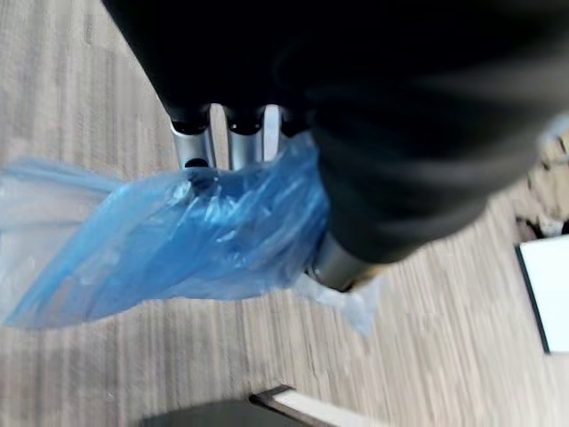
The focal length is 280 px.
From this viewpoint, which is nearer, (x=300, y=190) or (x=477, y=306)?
(x=300, y=190)

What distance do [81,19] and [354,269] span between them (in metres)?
0.87

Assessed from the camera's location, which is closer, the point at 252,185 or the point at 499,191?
the point at 499,191

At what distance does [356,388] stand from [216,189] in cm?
90.1

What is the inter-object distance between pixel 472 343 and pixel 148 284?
1509 millimetres

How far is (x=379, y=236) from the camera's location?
77 millimetres

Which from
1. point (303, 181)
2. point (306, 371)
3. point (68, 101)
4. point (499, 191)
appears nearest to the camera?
point (499, 191)

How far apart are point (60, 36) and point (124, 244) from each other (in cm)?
75.4

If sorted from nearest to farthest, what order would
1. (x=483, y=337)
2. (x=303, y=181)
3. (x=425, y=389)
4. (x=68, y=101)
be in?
(x=303, y=181) → (x=68, y=101) → (x=425, y=389) → (x=483, y=337)

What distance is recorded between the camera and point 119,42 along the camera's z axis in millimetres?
657

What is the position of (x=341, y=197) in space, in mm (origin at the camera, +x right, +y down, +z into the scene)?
(13, -8, 73)

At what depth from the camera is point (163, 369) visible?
1.823 feet

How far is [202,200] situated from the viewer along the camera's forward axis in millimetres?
115

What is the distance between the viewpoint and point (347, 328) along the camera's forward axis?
2.843ft

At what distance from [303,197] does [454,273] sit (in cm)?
142.4

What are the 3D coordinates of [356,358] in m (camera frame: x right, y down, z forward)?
(0.201, 0.397, 0.862)

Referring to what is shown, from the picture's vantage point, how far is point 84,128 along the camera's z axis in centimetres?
57.5

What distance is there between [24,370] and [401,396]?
1.00 m

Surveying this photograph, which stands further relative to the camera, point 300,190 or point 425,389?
point 425,389

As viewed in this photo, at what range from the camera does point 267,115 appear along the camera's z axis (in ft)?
0.41

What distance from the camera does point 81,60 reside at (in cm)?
60.3

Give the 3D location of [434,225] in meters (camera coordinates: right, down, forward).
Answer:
(0.036, -0.001, 0.070)

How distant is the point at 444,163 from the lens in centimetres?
5.5
